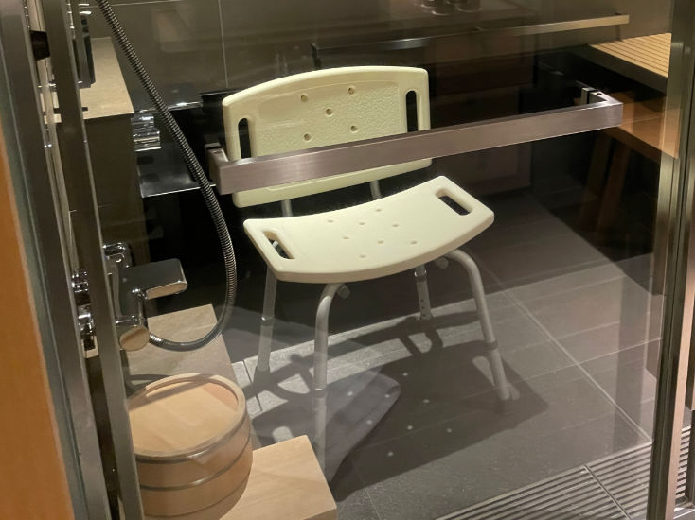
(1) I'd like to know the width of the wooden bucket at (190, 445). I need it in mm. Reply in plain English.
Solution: The real width of the wooden bucket at (190, 445) is roughly 200 mm.
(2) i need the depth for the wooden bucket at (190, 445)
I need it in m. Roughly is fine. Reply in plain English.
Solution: From where the picture was taken, the wooden bucket at (190, 445) is about 1.92 m away.
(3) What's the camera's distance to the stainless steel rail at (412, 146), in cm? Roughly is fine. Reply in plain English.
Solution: Along the camera's viewing axis, the stainless steel rail at (412, 146) is 195 cm out.
